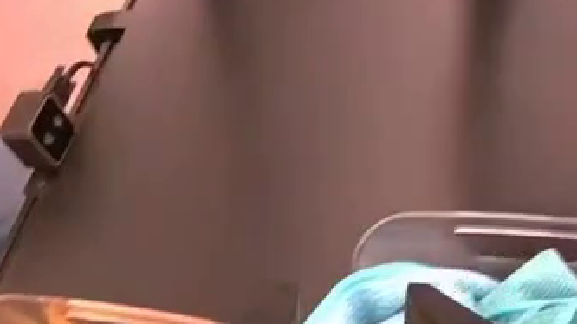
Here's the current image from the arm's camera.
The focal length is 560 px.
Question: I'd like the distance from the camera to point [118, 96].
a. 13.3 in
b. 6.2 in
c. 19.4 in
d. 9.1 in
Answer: c

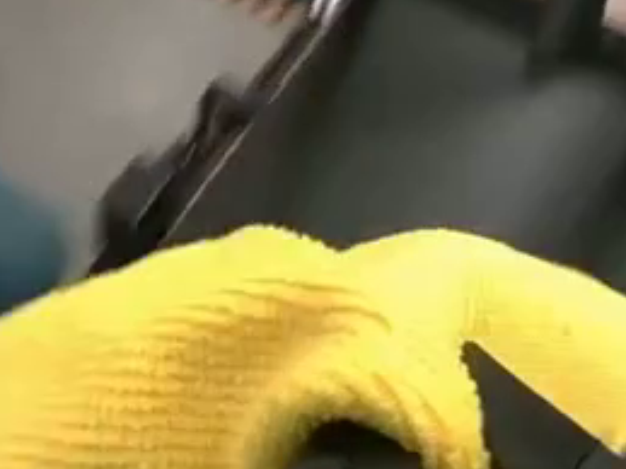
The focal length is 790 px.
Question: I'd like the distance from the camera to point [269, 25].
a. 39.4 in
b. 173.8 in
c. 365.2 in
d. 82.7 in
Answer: d

